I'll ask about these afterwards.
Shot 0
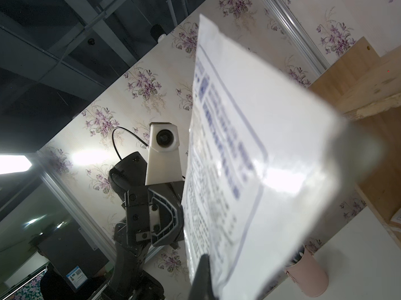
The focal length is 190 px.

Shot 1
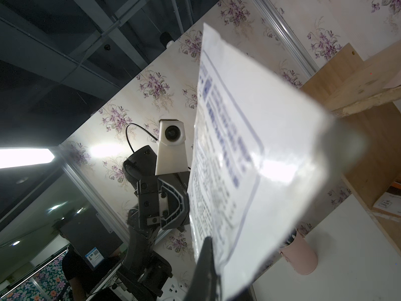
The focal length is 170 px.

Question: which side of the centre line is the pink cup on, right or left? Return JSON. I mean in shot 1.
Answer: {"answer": "right"}

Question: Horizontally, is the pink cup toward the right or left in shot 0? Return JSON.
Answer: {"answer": "right"}

